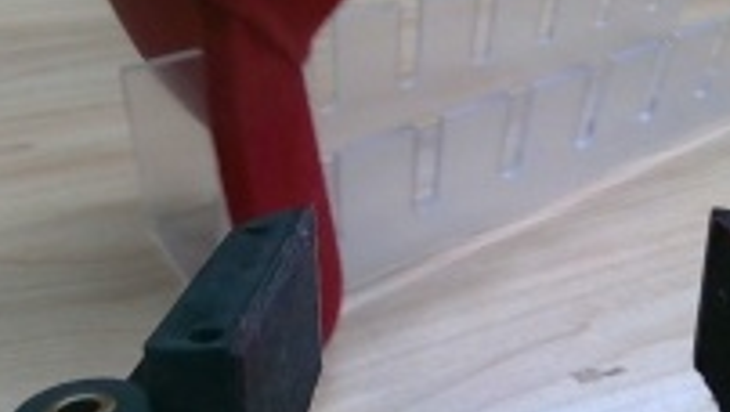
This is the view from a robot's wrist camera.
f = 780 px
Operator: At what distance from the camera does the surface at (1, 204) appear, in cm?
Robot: ~29.6 centimeters
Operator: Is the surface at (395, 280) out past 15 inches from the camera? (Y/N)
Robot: N
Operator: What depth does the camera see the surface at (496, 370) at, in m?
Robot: ~0.256 meters
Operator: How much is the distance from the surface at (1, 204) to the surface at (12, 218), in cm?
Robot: ~0.9 centimeters
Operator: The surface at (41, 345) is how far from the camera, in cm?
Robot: ~25.3 centimeters
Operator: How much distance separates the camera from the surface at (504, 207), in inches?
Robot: ~11.8 inches
